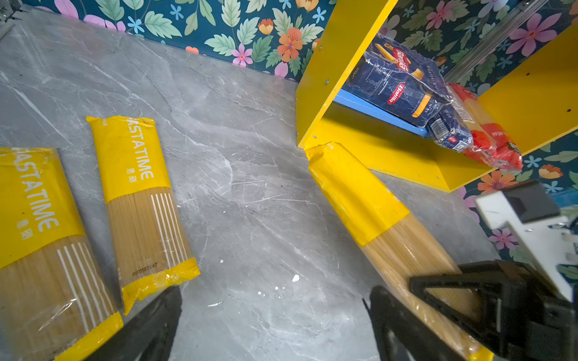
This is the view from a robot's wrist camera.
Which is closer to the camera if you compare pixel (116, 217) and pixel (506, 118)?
Pixel (116, 217)
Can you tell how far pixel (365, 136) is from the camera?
584 millimetres
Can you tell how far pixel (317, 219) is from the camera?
393 millimetres
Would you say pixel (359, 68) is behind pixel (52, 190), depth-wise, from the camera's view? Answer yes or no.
Yes
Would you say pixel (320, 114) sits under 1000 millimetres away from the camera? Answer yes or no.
Yes
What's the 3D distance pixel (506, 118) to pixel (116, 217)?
846 millimetres
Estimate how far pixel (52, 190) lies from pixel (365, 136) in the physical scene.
642 millimetres
